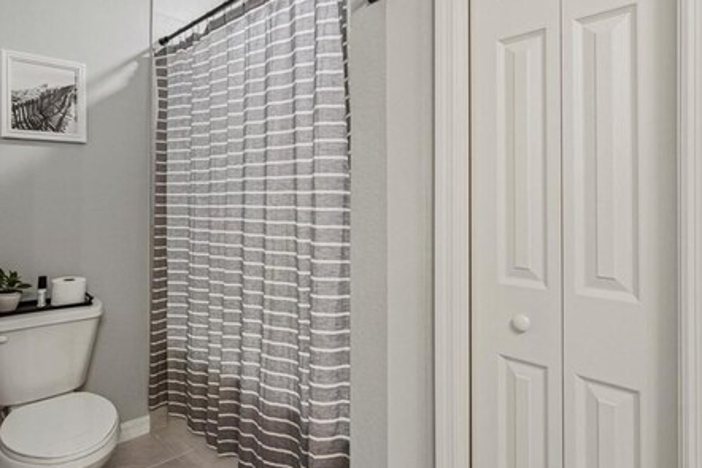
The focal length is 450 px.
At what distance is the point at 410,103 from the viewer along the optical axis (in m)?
0.93

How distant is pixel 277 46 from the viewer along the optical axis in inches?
65.0

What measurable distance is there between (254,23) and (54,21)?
38.9 inches

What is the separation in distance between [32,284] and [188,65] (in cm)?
122

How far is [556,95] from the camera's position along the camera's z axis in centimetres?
76

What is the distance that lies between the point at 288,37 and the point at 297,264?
82 centimetres

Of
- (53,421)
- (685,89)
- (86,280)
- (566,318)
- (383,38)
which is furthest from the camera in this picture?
(86,280)

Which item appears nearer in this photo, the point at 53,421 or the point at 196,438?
the point at 53,421

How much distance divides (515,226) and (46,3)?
225cm

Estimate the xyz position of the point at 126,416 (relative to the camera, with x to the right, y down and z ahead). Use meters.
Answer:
(-1.13, 0.91, 2.31)

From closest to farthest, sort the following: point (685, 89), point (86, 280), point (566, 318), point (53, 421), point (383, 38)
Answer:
1. point (685, 89)
2. point (566, 318)
3. point (383, 38)
4. point (53, 421)
5. point (86, 280)

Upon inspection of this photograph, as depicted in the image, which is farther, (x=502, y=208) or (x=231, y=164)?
(x=231, y=164)

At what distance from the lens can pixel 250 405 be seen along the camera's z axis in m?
1.84

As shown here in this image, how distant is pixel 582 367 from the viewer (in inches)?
30.2

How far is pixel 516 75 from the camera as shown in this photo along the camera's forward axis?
0.81 m

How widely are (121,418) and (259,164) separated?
5.02ft

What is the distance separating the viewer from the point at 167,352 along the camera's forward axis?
2343 millimetres

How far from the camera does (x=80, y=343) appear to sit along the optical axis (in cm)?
197

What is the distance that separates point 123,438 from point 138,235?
1.00 meters

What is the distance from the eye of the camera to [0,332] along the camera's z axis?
1745 millimetres

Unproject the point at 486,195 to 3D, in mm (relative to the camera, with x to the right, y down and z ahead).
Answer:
(256, -74, 863)

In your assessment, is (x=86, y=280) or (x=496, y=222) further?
(x=86, y=280)

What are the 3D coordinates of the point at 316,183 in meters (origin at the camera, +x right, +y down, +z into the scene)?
(-0.11, -0.17, 1.47)
